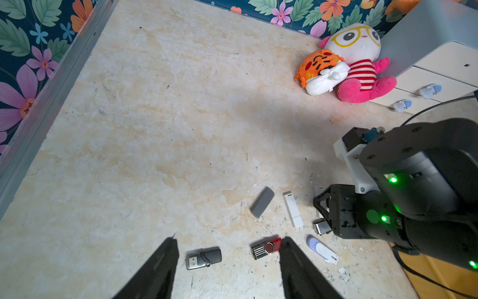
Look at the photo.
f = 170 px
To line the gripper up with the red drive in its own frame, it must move 172 millimetres down.
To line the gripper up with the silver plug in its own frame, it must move 167 millimetres down.
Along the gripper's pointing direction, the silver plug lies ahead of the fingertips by 97 millimetres.
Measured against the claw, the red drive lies right.
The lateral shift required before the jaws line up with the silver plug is 44 millimetres left.
